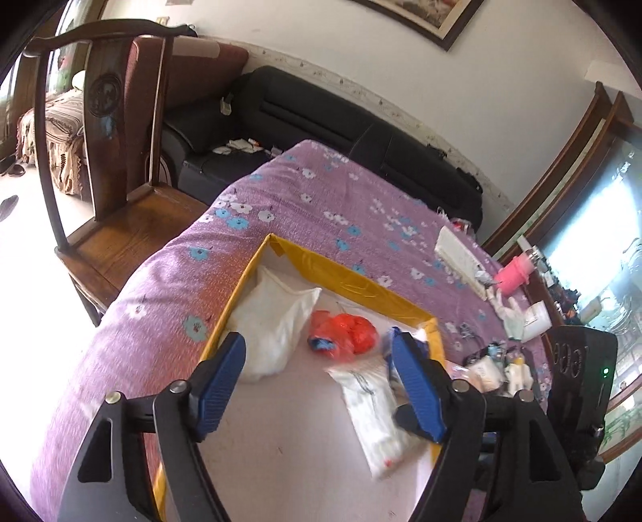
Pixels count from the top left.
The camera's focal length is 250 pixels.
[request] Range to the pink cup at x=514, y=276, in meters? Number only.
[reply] 0.579
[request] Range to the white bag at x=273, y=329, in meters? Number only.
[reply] 0.193
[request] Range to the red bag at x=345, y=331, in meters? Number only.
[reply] 0.218
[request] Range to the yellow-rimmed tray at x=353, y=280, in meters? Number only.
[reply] 0.272
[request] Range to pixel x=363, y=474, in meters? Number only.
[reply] 0.159
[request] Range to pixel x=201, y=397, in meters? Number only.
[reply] 0.067
